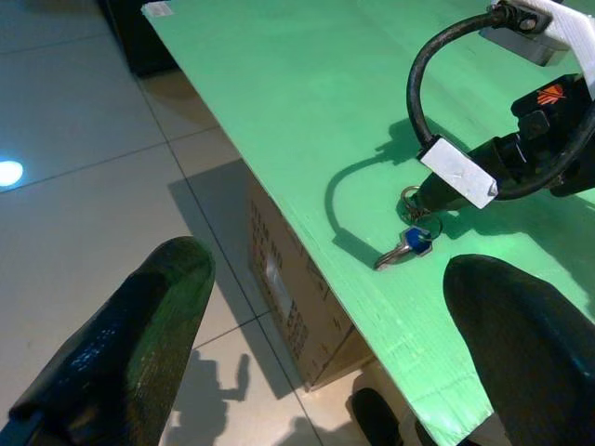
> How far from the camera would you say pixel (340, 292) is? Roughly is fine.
24 cm
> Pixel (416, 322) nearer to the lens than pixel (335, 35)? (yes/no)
Yes
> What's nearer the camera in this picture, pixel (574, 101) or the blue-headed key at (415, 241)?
Pixel (574, 101)
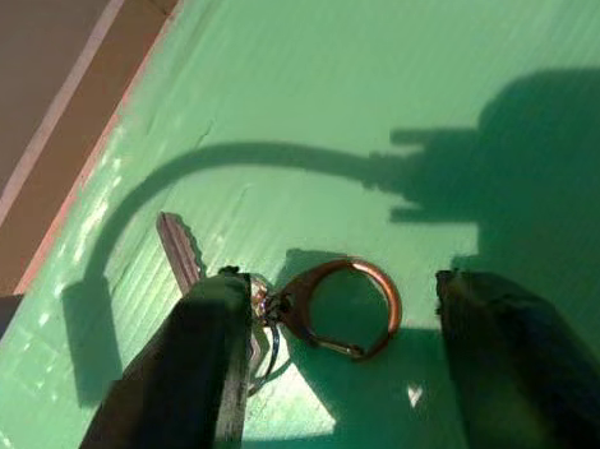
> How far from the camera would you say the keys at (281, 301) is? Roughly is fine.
12 cm
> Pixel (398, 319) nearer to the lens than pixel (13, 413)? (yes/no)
Yes
